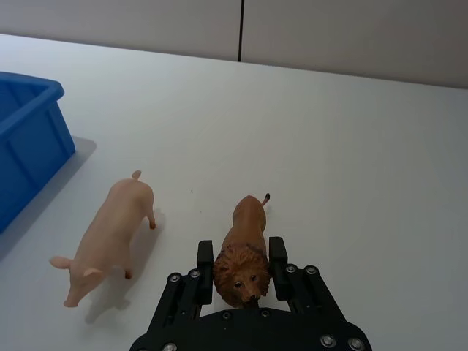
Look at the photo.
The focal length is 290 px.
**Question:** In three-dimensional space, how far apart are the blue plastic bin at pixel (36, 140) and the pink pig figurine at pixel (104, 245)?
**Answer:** 0.133m

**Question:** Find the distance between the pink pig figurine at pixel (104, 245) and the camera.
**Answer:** 0.172m

